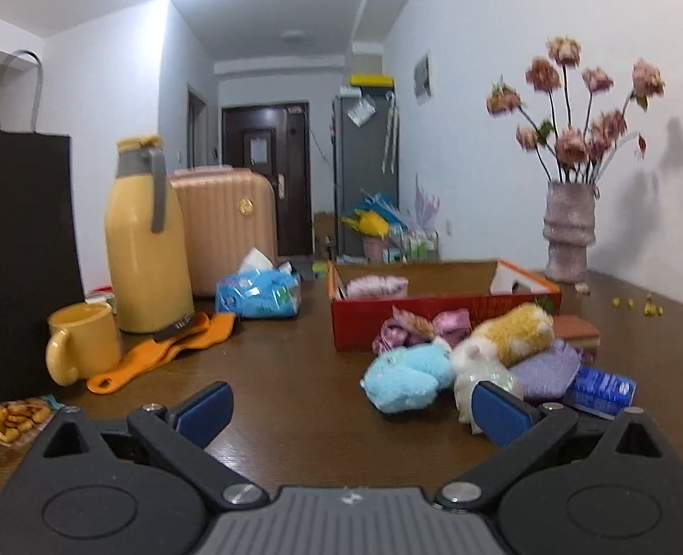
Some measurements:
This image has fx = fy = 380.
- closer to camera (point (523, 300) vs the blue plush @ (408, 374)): The blue plush @ (408, 374).
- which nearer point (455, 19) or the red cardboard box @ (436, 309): The red cardboard box @ (436, 309).
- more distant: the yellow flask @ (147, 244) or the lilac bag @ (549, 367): The yellow flask.
